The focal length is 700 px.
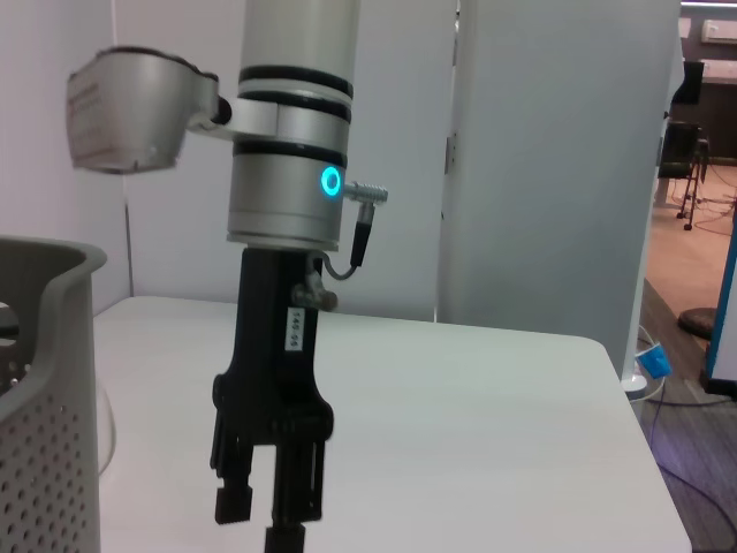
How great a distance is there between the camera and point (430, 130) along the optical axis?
0.81 metres

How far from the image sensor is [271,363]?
0.30 m

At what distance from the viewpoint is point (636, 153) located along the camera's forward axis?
84.2 cm

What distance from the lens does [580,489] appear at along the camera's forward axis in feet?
1.68

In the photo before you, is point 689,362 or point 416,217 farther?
point 689,362

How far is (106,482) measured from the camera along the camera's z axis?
49.9 cm

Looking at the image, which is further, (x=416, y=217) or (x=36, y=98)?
(x=416, y=217)

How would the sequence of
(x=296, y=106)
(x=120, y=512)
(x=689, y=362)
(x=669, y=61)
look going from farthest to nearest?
(x=689, y=362) → (x=669, y=61) → (x=120, y=512) → (x=296, y=106)

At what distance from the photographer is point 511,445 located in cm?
56.4

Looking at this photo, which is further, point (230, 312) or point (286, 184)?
point (230, 312)

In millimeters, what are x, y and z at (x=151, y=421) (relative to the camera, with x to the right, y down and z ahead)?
(-172, 116, 582)

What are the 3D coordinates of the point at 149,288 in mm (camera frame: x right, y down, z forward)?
(-267, 10, 890)

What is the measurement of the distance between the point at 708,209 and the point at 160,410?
4736 millimetres

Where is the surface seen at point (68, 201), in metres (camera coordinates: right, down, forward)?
(-0.311, -0.085, 0.753)

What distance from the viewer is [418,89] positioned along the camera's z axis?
797 millimetres

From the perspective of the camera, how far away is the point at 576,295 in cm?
88.4

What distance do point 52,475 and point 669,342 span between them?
2568 millimetres

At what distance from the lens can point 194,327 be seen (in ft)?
2.57

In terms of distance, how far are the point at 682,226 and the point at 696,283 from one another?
4.094ft

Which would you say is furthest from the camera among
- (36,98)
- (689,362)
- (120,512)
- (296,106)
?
(689,362)

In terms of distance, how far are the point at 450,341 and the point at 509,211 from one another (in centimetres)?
18.5

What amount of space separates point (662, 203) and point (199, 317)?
14.319 ft

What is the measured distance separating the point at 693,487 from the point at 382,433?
1.40m
